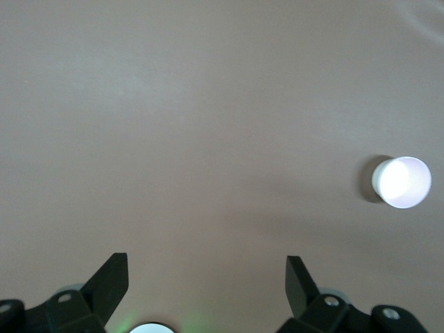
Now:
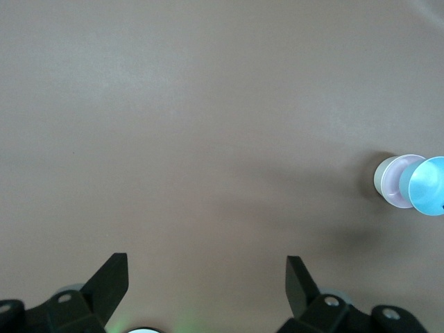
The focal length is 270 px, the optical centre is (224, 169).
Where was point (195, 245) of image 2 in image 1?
[202, 243]
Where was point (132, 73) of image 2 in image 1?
[146, 82]
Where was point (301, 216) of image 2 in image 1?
[303, 216]
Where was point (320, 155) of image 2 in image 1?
[320, 157]
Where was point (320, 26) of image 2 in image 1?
[318, 39]
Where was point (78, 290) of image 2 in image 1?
on the gripper
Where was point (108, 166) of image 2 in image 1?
[122, 168]
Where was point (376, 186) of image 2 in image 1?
[374, 187]
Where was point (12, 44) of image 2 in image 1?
[40, 57]
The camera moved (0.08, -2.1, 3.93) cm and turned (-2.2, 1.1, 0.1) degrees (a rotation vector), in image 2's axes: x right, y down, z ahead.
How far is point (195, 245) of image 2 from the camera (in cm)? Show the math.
Same point in image 1: (202, 243)
Lens distortion: small
Corrected for the turn = (202, 243) rotated by (2.2, -1.1, -0.1) degrees = (197, 232)
Parallax in y = 232 - 245 = -13 px
Pixels from centre = 232 - 169 = 63 px
Depth = (focal length * move down - pixels from centre * move ahead) / parallax = (270 * (-2.1) - 63 * 3.93) / (-13) = (-567 - 247.59) / (-13) = -814.59 / (-13) = 62.7 cm
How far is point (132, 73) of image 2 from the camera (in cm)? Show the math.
Same point in image 1: (146, 82)
Lens distortion: small
Corrected for the turn = (146, 82) rotated by (2.2, -1.1, -0.1) degrees = (139, 70)
Parallax in x = 139 - 132 = 7 px, too small to triangulate
Depth ≈ 54.4 cm
